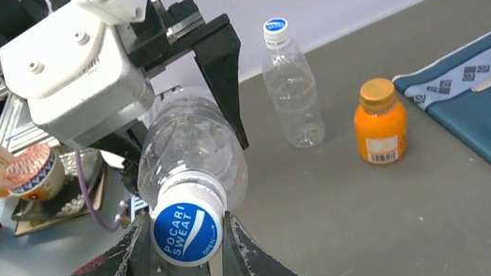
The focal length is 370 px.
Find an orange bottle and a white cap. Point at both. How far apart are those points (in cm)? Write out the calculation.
Orange bottle: pixel (380, 116), depth ≈ 45.7 cm
White cap: pixel (276, 35), depth ≈ 44.3 cm
Gap in the image plane ≈ 16.5 cm
Depth gap = 45.7 - 44.3 = 1.4 cm
Distance = √(gap in the image plane² + depth gap²) = √(16.5² + 1.4²) = 16.6 cm
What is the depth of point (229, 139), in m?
0.203
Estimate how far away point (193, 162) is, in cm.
18.3
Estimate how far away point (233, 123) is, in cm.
24.9
